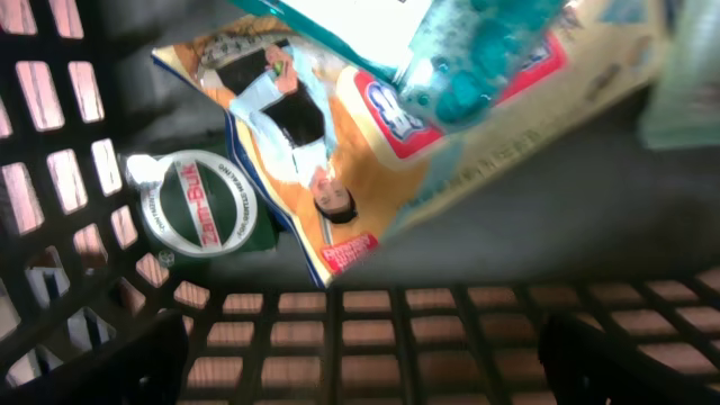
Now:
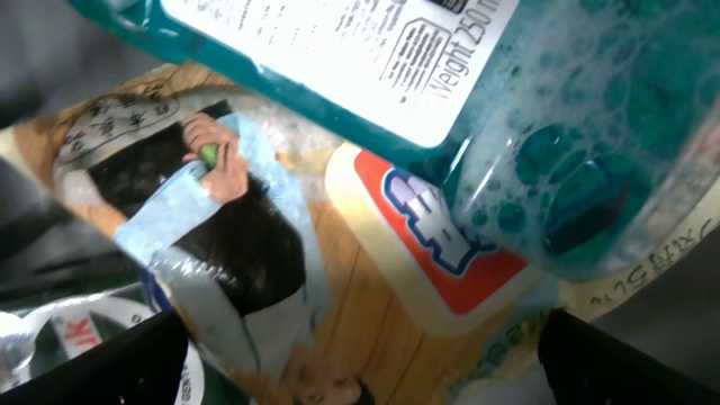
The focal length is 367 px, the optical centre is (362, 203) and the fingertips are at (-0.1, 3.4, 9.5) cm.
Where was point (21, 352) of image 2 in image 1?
[157, 182]
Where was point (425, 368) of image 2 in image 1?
[382, 190]
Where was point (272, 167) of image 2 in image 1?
[310, 76]
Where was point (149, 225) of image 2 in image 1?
[247, 100]
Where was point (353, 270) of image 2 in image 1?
[349, 132]
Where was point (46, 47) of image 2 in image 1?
[166, 1]
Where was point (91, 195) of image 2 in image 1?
[218, 83]
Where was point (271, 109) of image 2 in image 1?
[310, 45]
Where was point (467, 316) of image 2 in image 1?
[406, 160]
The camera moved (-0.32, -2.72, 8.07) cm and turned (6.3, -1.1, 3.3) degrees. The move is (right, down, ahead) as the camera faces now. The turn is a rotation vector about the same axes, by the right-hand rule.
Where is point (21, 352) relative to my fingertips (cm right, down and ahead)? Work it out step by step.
Match in image 1: (157, 182)
Lens distortion: small
Corrected for the turn = (157, 182) rotated by (-6.3, 1.1, -3.3) degrees = (166, 234)
Parallax in x = 166 - 21 = 145 px
Pixels from centre = 166 - 362 = -196 px
Depth = (focal length × move right - pixels from centre × move ahead) / parallax = (367 × (-0.32) - (-196) × 8.07) / 145 = (-117.44 - (-1581.72)) / 145 = 1464.28 / 145 = 10.1 cm
Right of the camera ≈ -9.5 cm
Down from the camera ≈ 4.2 cm
Offset = (right, down, depth) - fingertips = (-9.5, 4.2, 10.1) - (-0.1, 3.4, 9.5) = (-9.4, 0.8, 0.6) cm
Would closing now pinch that exact spot? no
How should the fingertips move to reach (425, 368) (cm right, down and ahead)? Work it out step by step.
Match in image 1: (382, 190)
Lens distortion: small
Corrected for the turn = (382, 190) rotated by (-6.3, 1.1, -3.3) degrees = (390, 229)
Parallax in y = 229 - 368 = -139 px
Pixels from centre = 229 - 203 = 26 px
Depth = (focal length × move down - pixels from centre × move ahead) / parallax = (367 × (-2.72) - 26 × 8.07) / (-139) = (-998.24 - 209.82) / (-139) = -1208.06 / (-139) = 8.7 cm
Right of the camera = (x - centre x) × depth / focal length = (425 - 362) × 8.7 / 367 = 1.5 cm
Down from the camera = (y - centre y) × depth / focal length = (368 - 203) × 8.7 / 367 = 3.9 cm
Offset = (right, down, depth) - fingertips = (1.5, 3.9, 8.7) - (-0.1, 3.4, 9.5) = (1.6, 0.5, -0.8) cm
Would closing now pinch that exact spot? yes
